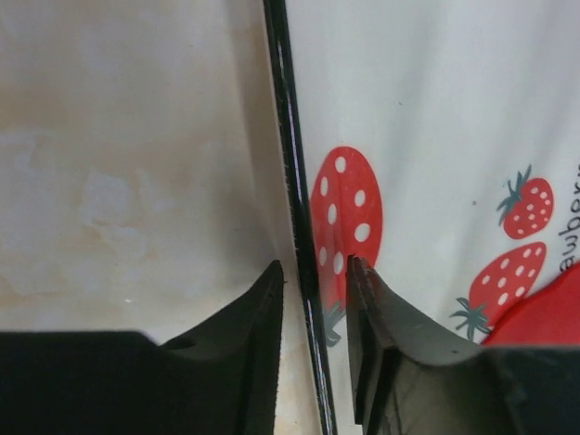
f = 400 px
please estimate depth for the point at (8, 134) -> 4.3 inches.
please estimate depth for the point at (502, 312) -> 8.3 inches.
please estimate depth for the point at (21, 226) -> 4.7 inches.
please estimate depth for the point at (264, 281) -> 4.8 inches.
